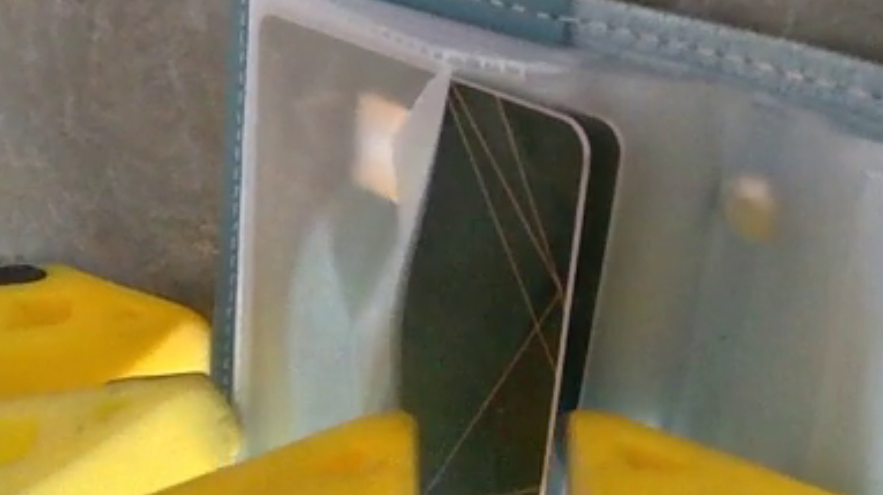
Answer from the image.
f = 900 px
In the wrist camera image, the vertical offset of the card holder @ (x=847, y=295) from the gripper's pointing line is 3 centimeters up.
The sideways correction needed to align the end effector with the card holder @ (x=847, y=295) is 3 centimeters right.
